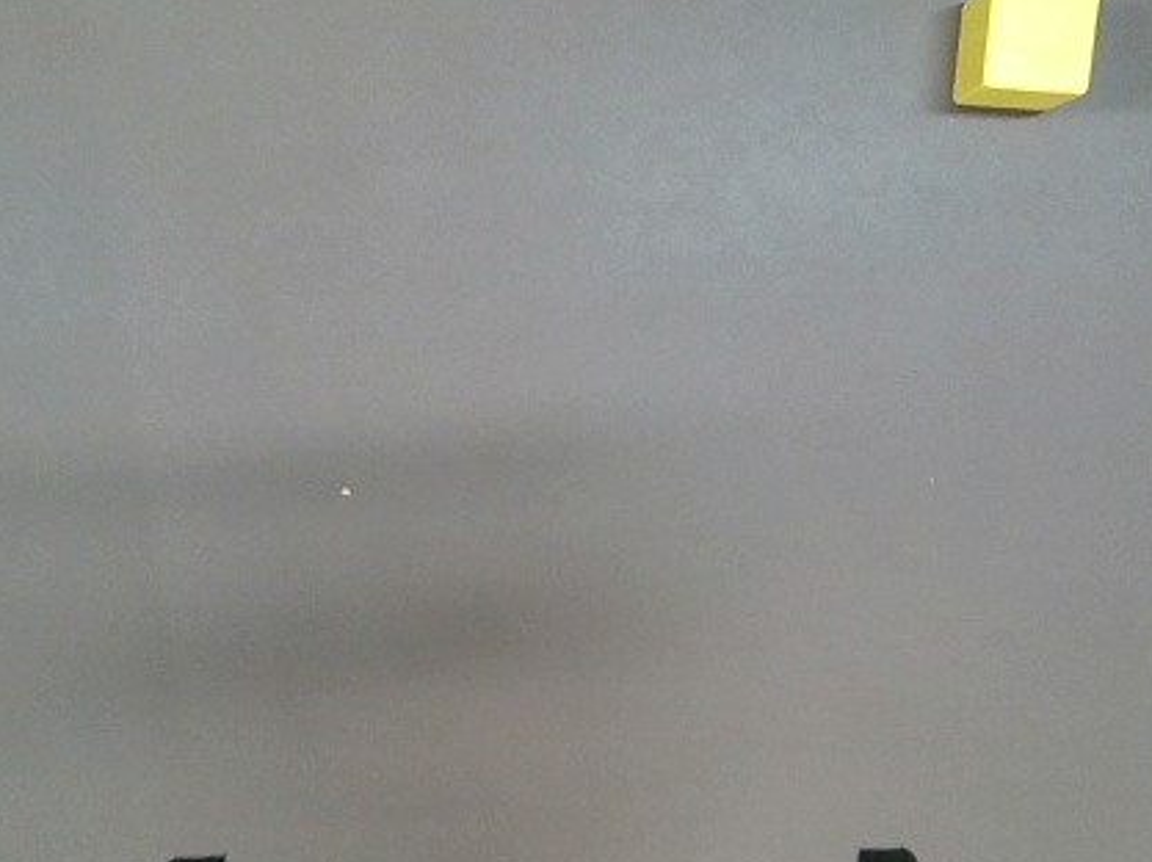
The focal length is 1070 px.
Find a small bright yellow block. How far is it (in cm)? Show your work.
Location: (1029, 29)
Endpoints: (959, 35), (1091, 49)
Apparent size = sqrt((1091 - 959)**2 + (49 - 35)**2) = 133 px
Actual size ~ 6.1 cm
Depth = focal length * actual size / apparent size = 1070 * 6.1 / 133 = 49.1 cm
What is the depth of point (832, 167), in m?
0.538
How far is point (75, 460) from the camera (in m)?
0.569
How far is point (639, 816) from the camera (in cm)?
59.8
